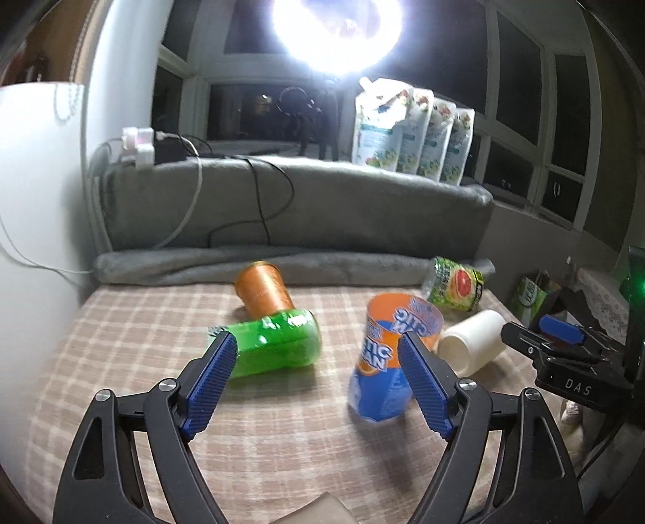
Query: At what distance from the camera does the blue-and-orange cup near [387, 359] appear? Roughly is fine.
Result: Somewhere near 18cm.
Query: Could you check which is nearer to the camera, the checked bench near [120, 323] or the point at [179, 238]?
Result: the checked bench near [120, 323]
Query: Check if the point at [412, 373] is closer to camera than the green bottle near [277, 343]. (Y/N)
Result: Y
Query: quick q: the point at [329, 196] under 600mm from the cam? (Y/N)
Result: Y
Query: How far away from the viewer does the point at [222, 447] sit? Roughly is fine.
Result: 17cm from the camera.
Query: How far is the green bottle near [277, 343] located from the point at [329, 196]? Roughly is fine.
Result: ~26cm
